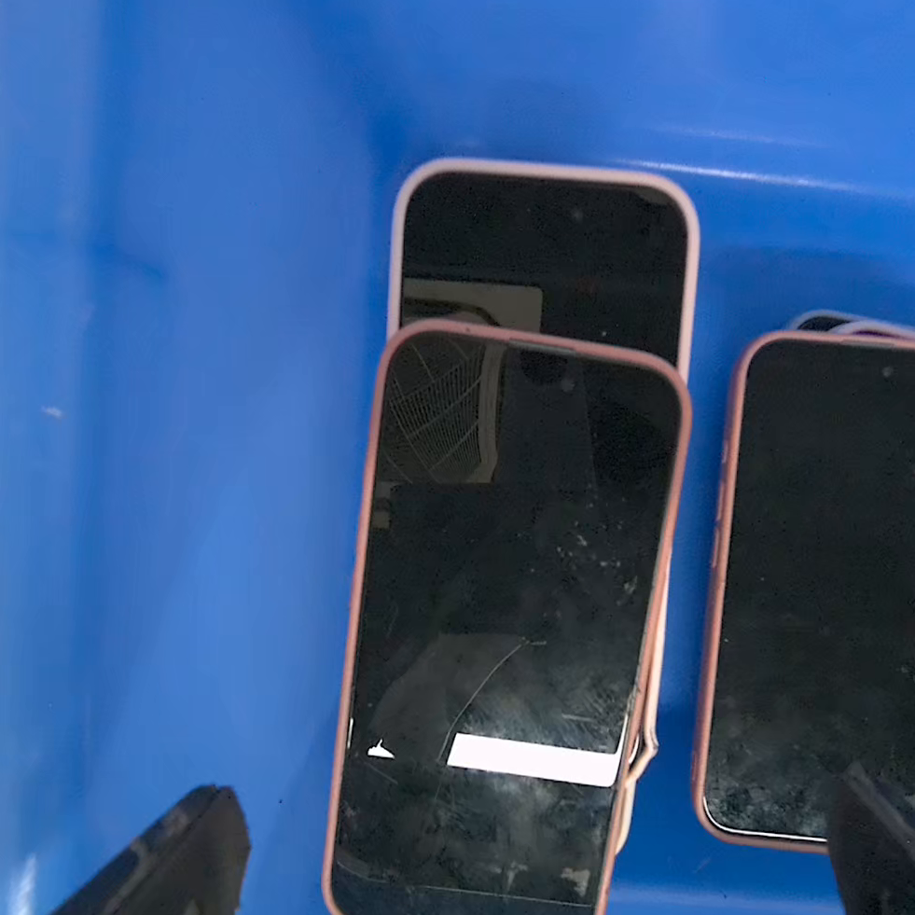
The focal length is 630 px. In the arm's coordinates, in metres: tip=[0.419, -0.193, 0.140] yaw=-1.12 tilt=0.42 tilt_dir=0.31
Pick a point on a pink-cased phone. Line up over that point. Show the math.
Pink-cased phone: pixel (502, 645)
Going straight down, the gripper lands at: (495, 660)
Gap right in the picture ≈ 0.002 m
Gap up in the picture ≈ 0.004 m
Picture right, in the arm's axes = (cos(yaw), sin(yaw)) = (cos(-1.12), sin(-1.12)) = (0.436, -0.900)
Picture up, in the arm's axes = (-sin(yaw), cos(yaw)) = (0.900, 0.436)
Move = gap right · picture right + gap up · picture up = 0.002 · (0.436, -0.900) + 0.004 · (0.900, 0.436) = (0.004, 0.000) m
New position = tip + move = (0.419, -0.193) + (0.004, 0.000) = (0.423, -0.193) m
Distance to move = √(0.004² + 0.000²) = 0.004 m
Lined up to begin with (within 0.02 m)? 0.004 < 0.02, so yes
